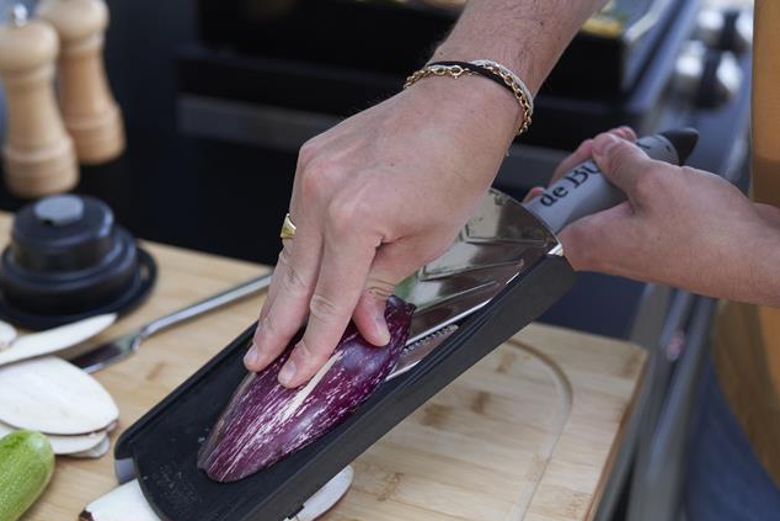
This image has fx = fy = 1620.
- i need the depth for the mandoline slicer
Measure in centimeters. Answer in JSON.
- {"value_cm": 86.3}
- How far away from the viewer does the purple eggplant near (304, 405) sit? Measure in centimeters. Answer in JSON.
- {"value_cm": 85.6}
